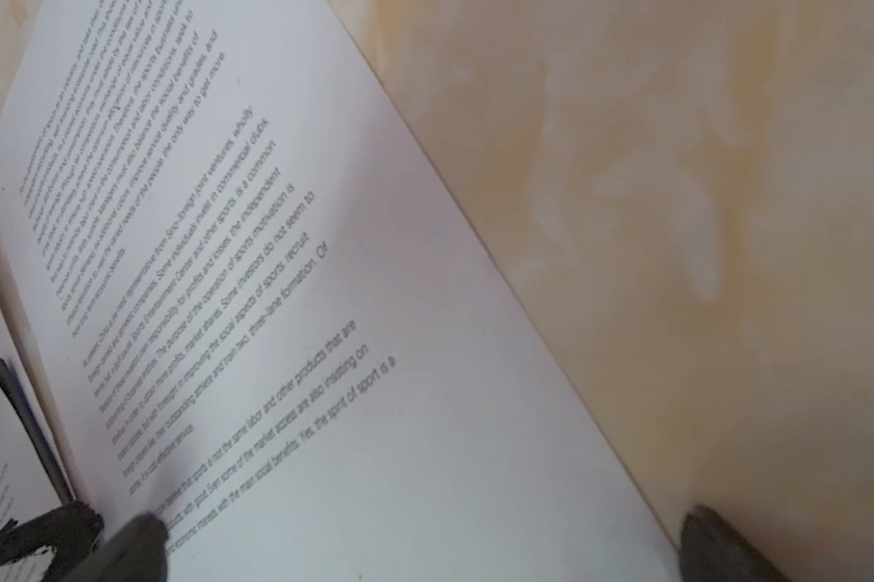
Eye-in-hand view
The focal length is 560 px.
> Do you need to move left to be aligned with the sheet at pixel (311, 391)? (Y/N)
Y.
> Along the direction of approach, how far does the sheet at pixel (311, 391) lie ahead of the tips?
That'd be 5 cm.
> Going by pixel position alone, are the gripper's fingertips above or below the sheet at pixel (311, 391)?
In the 2D image, the gripper's fingertips are below the sheet at pixel (311, 391).
